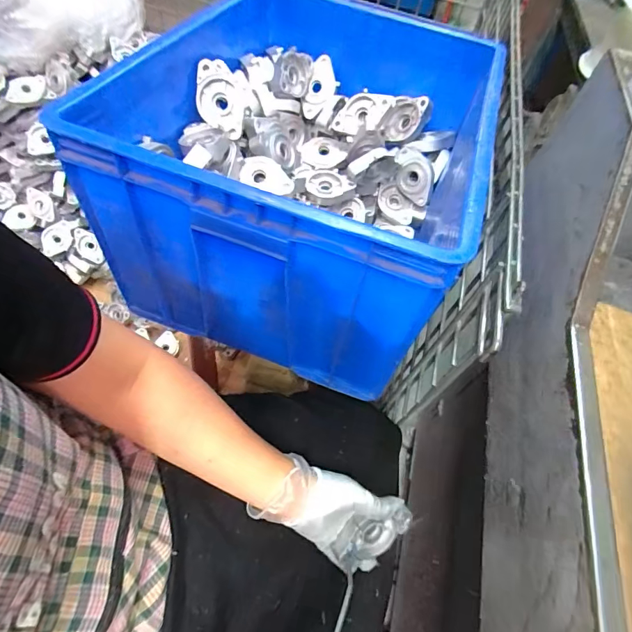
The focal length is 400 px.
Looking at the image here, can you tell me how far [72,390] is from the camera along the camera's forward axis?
328 millimetres

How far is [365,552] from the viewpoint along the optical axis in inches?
18.87

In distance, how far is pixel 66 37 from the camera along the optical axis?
1.032 metres

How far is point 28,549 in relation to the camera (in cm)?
22.9

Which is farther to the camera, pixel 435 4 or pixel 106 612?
pixel 435 4

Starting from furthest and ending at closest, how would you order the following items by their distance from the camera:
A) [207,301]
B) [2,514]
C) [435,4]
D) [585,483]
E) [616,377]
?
1. [435,4]
2. [207,301]
3. [616,377]
4. [585,483]
5. [2,514]

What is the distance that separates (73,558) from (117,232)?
12.91 inches

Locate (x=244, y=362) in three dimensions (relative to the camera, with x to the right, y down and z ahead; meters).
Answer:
(-0.194, 0.127, 1.088)

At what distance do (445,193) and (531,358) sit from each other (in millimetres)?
419

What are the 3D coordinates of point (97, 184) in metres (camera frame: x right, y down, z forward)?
(-0.220, -0.132, 0.409)

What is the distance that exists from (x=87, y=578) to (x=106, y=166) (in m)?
0.358

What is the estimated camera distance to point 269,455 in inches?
16.49

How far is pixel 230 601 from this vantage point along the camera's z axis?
405mm

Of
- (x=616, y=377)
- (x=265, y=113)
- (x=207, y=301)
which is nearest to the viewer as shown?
(x=616, y=377)

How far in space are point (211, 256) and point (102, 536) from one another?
0.274 metres

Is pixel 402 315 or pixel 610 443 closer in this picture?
pixel 610 443

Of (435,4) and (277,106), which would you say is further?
(435,4)

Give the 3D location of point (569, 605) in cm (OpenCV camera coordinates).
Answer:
(16.7, 19.2, 25.8)

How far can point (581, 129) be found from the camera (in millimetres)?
461

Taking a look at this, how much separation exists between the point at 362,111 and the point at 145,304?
48.5 centimetres

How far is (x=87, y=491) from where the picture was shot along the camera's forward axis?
340 mm

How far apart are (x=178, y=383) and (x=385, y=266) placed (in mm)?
219

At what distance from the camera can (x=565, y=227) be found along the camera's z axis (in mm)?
426
